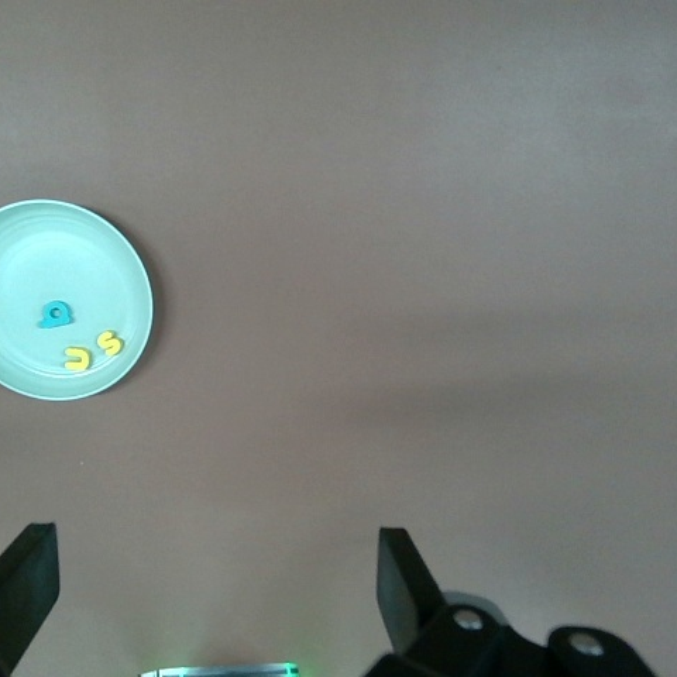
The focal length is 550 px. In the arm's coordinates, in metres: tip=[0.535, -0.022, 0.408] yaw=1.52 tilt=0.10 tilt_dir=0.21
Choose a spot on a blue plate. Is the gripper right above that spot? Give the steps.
Blue plate: pixel (47, 278)
Where the gripper would land: (233, 313)
Offset right in the image ≈ -0.185 m
Offset up in the image ≈ 0.040 m
Image right, in the arm's axes = (cos(yaw), sin(yaw)) = (cos(1.52), sin(1.52)) = (0.051, 0.999)
Image up, in the arm's axes = (-sin(yaw), cos(yaw)) = (-0.999, 0.051)
Move = offset right · image right + offset up · image up = -0.185 · (0.051, 0.999) + 0.040 · (-0.999, 0.051) = (-0.049, -0.183) m
Target = tip + move = (0.535, -0.022) + (-0.049, -0.183) = (0.486, -0.205) m
Distance to move = √((-0.049)² + (-0.183)²) = 0.189 m
Lined up (within 0.02 m)? 0.189 ≥ 0.02, so no
